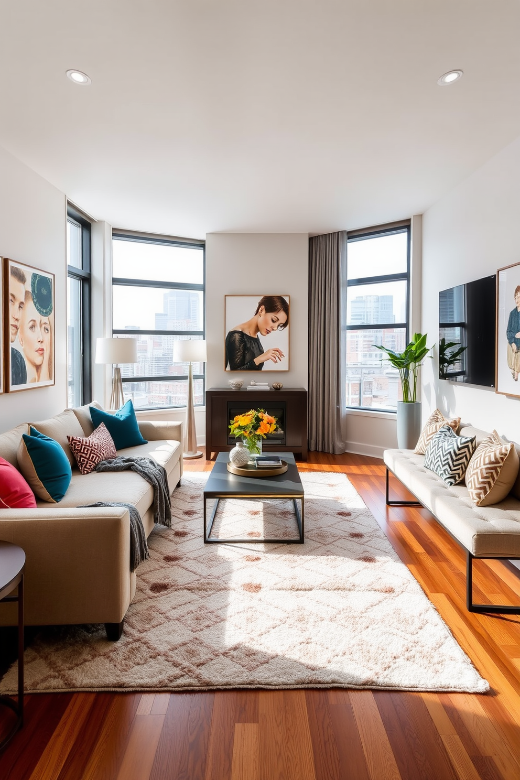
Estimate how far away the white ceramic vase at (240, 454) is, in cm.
353.9
